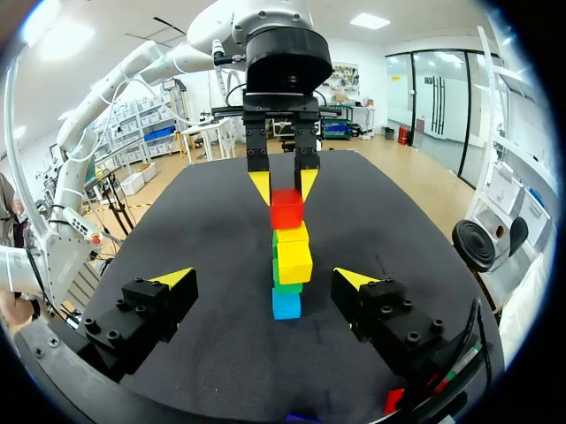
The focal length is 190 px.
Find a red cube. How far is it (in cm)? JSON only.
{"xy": [287, 207], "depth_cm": 18.0}
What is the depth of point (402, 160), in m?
2.54
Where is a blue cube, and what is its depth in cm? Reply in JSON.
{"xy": [286, 304], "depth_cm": 18.2}
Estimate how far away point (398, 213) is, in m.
0.33
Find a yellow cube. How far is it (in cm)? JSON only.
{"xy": [294, 253], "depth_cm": 16.6}
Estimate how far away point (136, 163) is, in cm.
383.8
